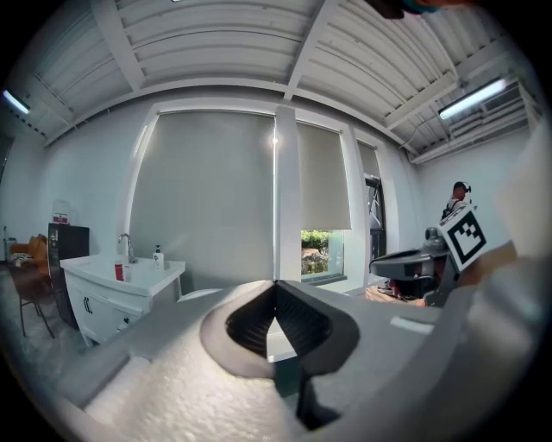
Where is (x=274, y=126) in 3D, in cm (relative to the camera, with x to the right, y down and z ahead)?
(-3.0, -116.5, 147.7)

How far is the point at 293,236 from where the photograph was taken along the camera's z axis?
1.194 metres

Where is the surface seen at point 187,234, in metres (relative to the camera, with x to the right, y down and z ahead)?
(-0.851, 0.163, 1.098)

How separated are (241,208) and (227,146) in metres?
0.730

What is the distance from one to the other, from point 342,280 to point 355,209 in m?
0.971

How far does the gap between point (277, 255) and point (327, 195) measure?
935mm

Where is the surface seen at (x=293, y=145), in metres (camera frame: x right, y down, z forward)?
(0.182, -0.788, 1.320)

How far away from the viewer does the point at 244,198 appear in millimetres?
1285

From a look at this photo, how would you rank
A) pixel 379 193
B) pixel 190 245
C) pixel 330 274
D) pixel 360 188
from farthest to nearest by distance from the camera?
1. pixel 379 193
2. pixel 330 274
3. pixel 360 188
4. pixel 190 245

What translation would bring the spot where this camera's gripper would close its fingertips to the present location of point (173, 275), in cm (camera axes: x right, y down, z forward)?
(-73.1, 35.7, 61.9)

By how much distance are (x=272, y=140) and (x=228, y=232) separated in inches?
46.34

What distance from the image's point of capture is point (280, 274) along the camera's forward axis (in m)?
1.123

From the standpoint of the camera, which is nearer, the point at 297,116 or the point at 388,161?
the point at 297,116

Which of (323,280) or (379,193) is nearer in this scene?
(323,280)

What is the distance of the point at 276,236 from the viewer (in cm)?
126.5

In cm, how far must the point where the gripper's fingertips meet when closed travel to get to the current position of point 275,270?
122.6

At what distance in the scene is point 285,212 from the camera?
120.1cm

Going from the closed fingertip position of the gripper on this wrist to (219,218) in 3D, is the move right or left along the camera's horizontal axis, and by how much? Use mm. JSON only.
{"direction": "left", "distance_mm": 562}

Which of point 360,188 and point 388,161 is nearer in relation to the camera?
point 360,188

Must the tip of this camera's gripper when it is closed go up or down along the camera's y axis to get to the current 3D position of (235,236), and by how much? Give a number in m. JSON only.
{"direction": "down", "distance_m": 0.128}

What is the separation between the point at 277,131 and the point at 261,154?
13.27 inches

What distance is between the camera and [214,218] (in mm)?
1185

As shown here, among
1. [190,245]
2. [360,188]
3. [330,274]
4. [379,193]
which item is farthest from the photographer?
[379,193]

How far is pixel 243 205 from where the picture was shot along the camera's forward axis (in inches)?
50.16

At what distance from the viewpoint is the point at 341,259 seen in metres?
1.720

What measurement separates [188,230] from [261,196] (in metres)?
0.800

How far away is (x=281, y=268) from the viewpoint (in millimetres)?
1131
